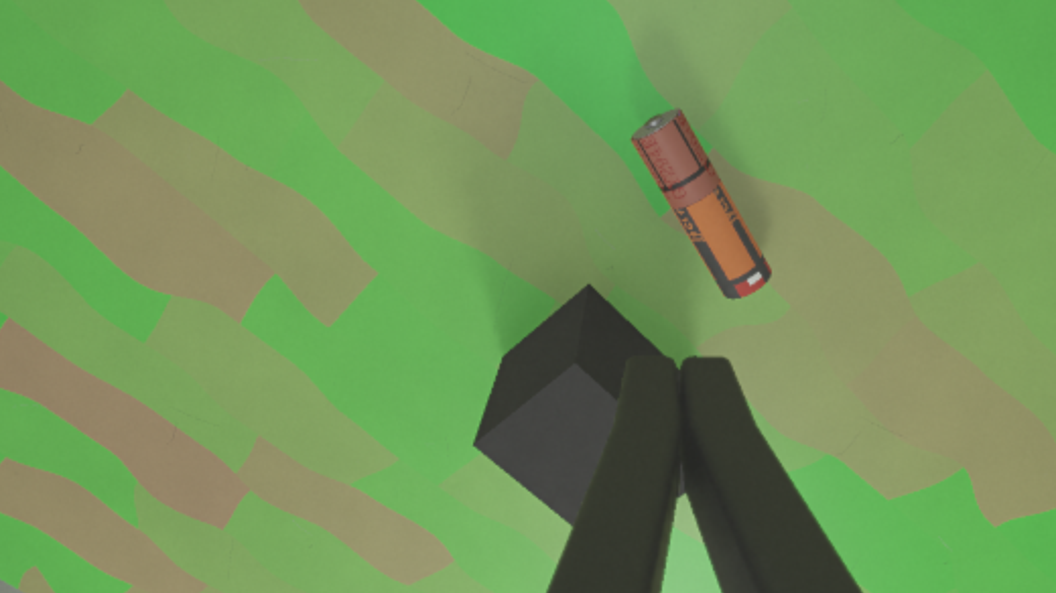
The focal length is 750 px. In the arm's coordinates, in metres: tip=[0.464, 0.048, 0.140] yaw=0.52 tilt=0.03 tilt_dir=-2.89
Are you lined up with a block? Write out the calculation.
Block: pixel (561, 401)
Spot straight below the gripper: (668, 236)
Gap right in the picture ≈ -0.025 m
Gap up in the picture ≈ -0.026 m
Picture right, in the arm's axes = (cos(yaw), sin(yaw)) = (cos(0.52), sin(0.52)) = (0.868, 0.497)
Picture up, in the arm's axes = (-sin(yaw), cos(yaw)) = (-0.497, 0.868)
Move = gap right × picture right + gap up × picture up = -0.025 × (0.868, 0.497) + (-0.026) × (-0.497, 0.868) = (-0.009, -0.035) m
New position = tip + move = (0.464, 0.048) + (-0.009, -0.035) = (0.455, 0.013) m
Length of the move = √((-0.009)² + (-0.035)²) = 0.036 m
Lined up (within 0.02 m)? 0.036 ≥ 0.02, so no
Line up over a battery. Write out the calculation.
Battery: pixel (701, 204)
Spot straight below the gripper: (668, 236)
Gap right in the picture ≈ 0.007 m
Gap up in the picture ≈ 0.014 m
Picture right, in the arm's axes = (cos(yaw), sin(yaw)) = (cos(0.52), sin(0.52)) = (0.868, 0.497)
Picture up, in the arm's axes = (-sin(yaw), cos(yaw)) = (-0.497, 0.868)
Move = gap right × picture right + gap up × picture up = 0.007 × (0.868, 0.497) + 0.014 × (-0.497, 0.868) = (-0.001, 0.016) m
New position = tip + move = (0.464, 0.048) + (-0.001, 0.016) = (0.463, 0.064) m
Length of the move = √((-0.001)² + 0.016²) = 0.016 m
Lined up before moving (within 0.02 m)? 0.016 < 0.02, so yes
